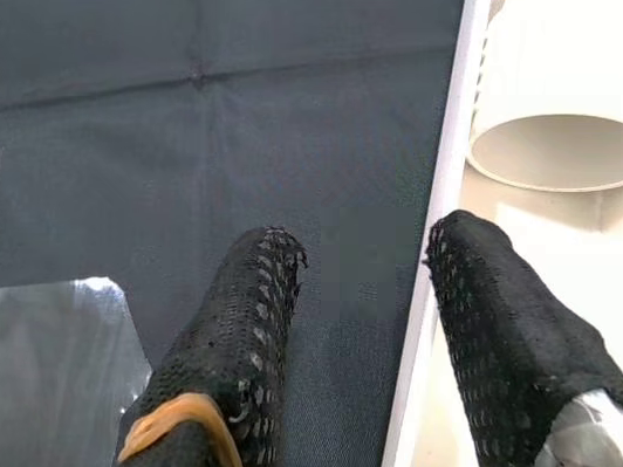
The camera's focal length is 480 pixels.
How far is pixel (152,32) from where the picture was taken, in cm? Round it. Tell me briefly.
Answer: Pixel (152,32) appears at a camera distance of 18 centimeters.
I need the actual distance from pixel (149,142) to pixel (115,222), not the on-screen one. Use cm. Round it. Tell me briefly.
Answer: Straight-line distance, pixel (149,142) to pixel (115,222): 3 centimeters.
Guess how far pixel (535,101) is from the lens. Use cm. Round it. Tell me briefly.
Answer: Looking through the camera, pixel (535,101) is about 14 centimeters away.
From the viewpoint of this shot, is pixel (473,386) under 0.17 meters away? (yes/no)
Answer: Yes
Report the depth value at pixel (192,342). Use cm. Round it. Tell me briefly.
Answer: The distance between the lens and pixel (192,342) is 6 centimeters.
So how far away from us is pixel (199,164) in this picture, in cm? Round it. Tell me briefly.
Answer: The camera sees pixel (199,164) at a depth of 17 centimeters.
